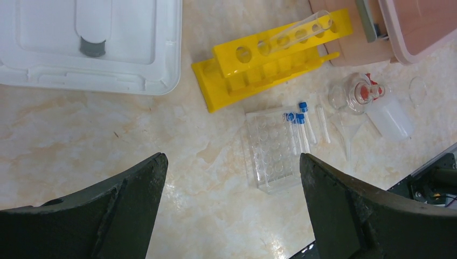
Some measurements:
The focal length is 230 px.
Q: If the image were flipped top to bottom before planning, on which side, left or right, would the funnel at [348, 122] appear?
A: right
Q: In the camera image, which side of the blue cap at [303, 106], right or left, is the one nearer the gripper?
A: left
